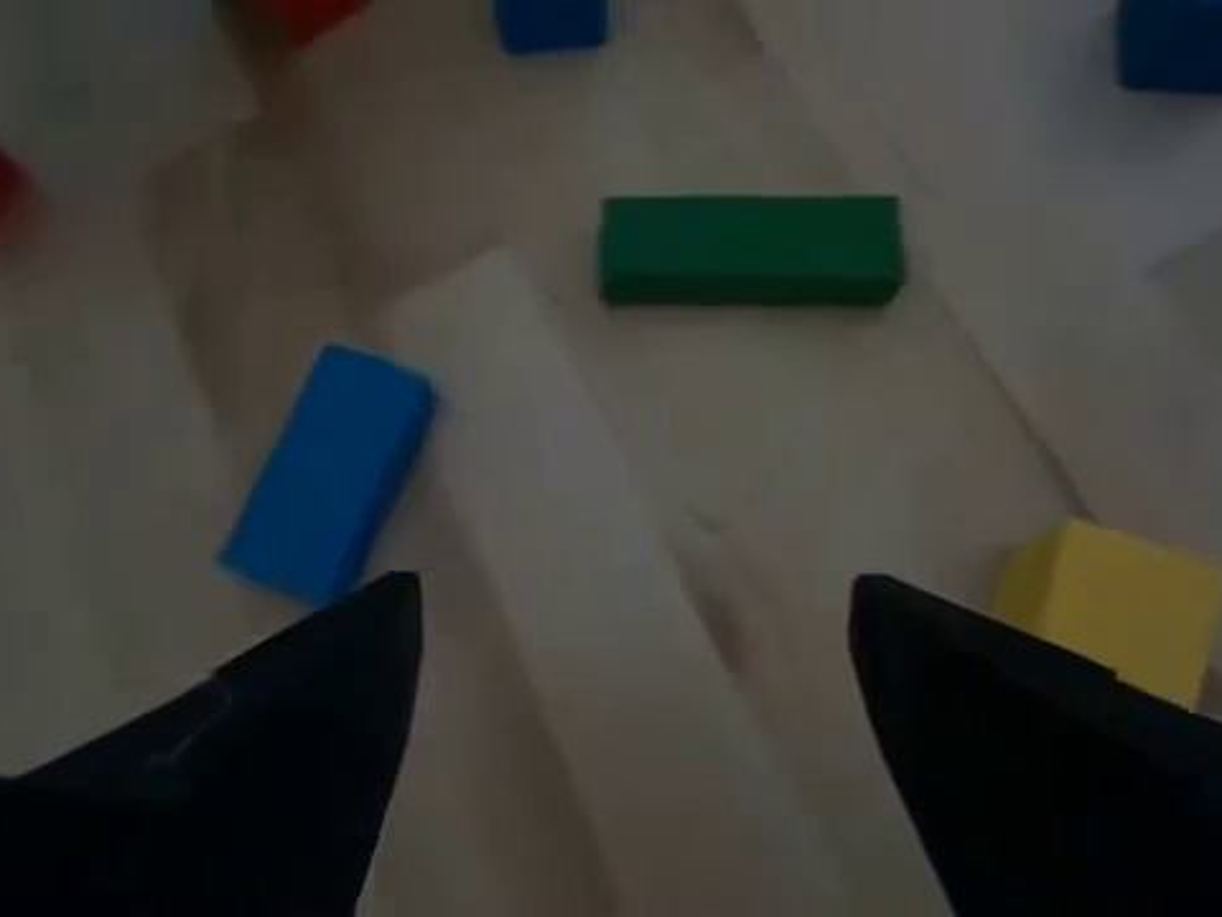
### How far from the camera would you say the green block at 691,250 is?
208 mm

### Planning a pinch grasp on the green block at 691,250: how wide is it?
26 mm

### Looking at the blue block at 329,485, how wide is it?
32 mm

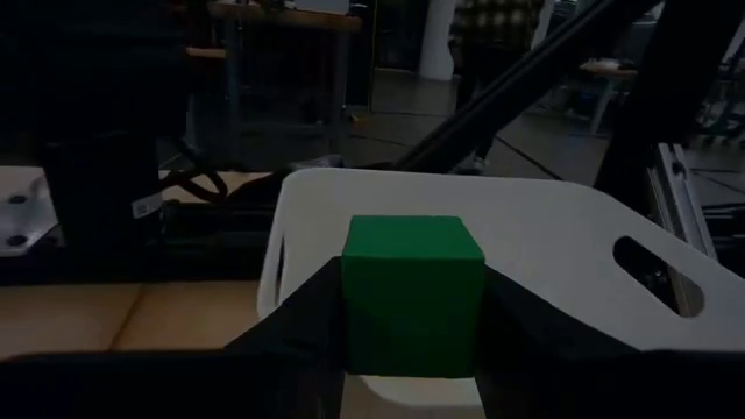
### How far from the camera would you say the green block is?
82 mm

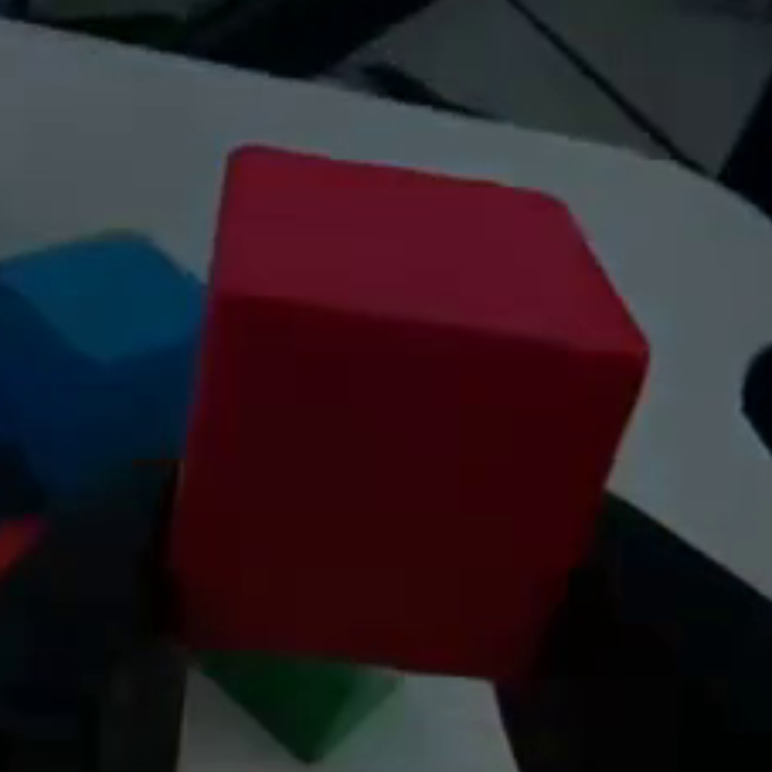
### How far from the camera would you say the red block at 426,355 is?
73 mm

